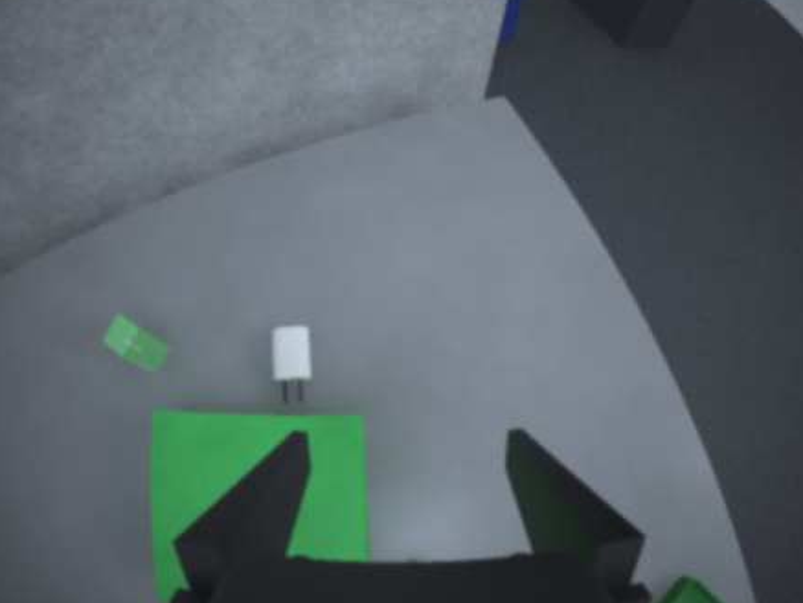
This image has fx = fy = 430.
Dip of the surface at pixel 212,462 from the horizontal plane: 0 degrees
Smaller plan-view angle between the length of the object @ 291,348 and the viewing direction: 9 degrees
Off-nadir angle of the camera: 21 degrees
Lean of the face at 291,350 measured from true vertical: 88 degrees
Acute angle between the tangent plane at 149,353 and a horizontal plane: 90 degrees
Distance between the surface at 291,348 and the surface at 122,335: 140 mm
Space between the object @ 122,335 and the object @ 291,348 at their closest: 101 mm
